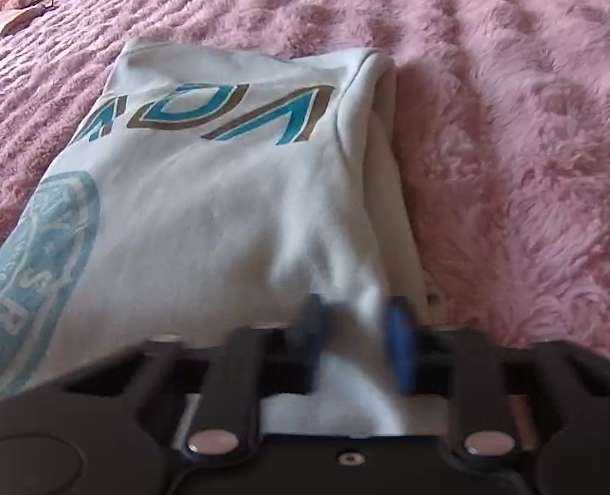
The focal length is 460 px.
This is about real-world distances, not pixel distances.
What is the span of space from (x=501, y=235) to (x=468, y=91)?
12.6 centimetres

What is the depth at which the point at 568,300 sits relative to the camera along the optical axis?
0.148 metres

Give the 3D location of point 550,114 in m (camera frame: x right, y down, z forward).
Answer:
(0.132, -0.070, 0.218)

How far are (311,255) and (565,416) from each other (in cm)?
9.7

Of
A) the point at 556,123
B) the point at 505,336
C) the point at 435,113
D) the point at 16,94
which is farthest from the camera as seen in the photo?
the point at 16,94

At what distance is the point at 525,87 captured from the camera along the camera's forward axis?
0.242 m

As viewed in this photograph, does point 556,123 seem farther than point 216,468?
Yes

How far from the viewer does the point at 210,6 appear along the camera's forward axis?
0.523m

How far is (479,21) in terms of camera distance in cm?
33.6

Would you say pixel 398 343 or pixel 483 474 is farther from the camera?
pixel 398 343

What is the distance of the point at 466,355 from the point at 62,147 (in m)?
0.371

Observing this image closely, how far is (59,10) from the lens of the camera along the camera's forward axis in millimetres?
970

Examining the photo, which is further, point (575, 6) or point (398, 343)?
point (575, 6)

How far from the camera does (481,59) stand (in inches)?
11.51

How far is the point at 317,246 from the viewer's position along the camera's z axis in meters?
0.147

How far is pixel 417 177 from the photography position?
218 mm

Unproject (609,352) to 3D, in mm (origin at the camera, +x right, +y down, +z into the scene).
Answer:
(99, 38, 128)

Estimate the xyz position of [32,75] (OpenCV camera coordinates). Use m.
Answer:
(-0.394, -0.229, 0.547)

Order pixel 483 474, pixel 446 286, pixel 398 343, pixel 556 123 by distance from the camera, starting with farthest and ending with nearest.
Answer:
pixel 556 123, pixel 446 286, pixel 398 343, pixel 483 474

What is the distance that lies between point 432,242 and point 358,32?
0.260m

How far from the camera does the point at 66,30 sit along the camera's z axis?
2.563 feet
